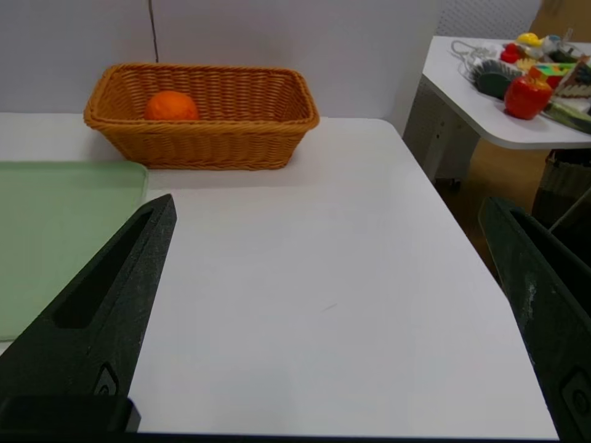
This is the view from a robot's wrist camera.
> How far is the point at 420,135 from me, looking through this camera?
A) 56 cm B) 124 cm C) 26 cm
B)
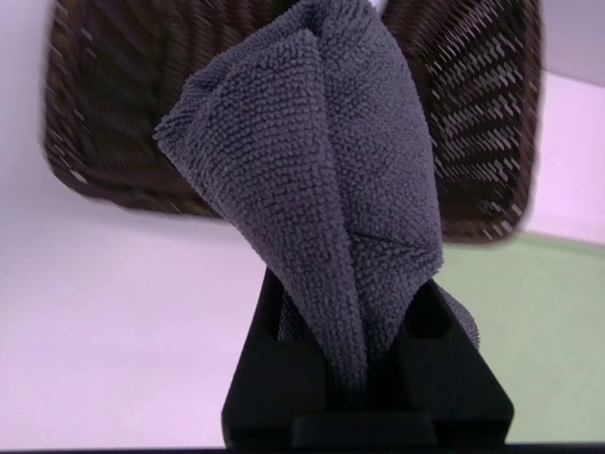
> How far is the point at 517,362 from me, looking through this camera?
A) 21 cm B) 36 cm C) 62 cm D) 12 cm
B)
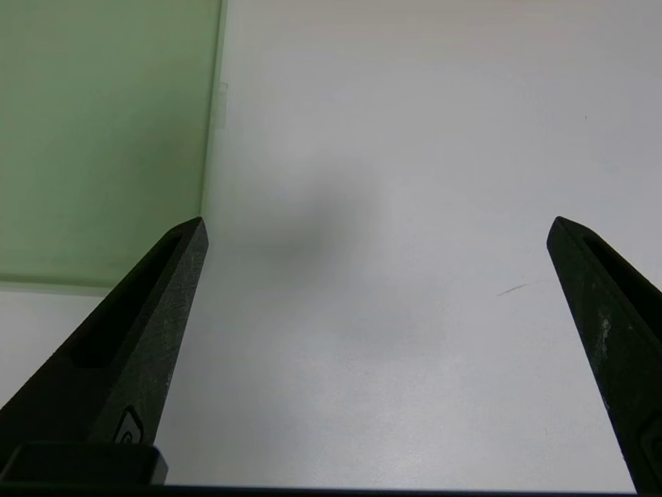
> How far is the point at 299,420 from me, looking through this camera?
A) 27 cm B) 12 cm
A)
